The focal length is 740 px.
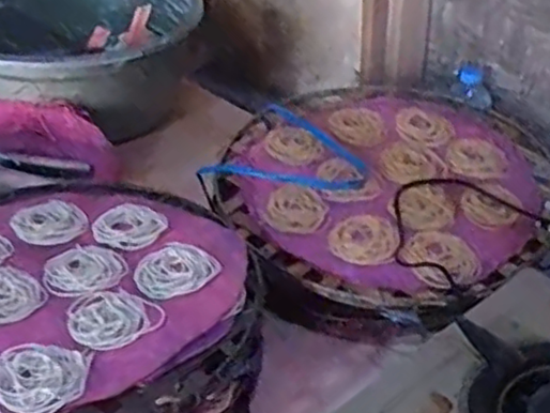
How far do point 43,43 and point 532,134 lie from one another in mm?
1216

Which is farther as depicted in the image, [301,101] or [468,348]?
[301,101]

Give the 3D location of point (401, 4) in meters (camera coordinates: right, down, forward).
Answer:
(0.183, -0.292, 1.076)

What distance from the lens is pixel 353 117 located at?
102.0 centimetres

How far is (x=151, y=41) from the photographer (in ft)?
3.850

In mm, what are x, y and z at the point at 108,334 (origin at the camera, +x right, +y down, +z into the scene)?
(-148, 114, 667)

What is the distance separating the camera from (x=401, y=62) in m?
1.155

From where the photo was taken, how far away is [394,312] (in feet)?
2.544

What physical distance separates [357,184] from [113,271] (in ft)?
1.035

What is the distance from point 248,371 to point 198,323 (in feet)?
0.349

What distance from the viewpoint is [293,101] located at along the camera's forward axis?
1.049m

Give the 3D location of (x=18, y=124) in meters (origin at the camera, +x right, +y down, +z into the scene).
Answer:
(-0.391, -0.125, 1.155)

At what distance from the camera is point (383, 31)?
109.2 centimetres

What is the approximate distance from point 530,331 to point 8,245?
1.749ft

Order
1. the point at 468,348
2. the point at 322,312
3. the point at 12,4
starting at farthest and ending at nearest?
the point at 12,4 → the point at 322,312 → the point at 468,348

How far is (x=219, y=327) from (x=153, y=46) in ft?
2.090

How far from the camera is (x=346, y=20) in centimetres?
133.9

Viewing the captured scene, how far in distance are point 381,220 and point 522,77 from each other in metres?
0.390

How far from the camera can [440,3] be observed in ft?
3.643

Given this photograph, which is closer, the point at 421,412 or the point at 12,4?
the point at 421,412

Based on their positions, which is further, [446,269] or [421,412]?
[446,269]

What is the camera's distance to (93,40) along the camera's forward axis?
1057 mm

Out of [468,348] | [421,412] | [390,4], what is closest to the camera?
[421,412]
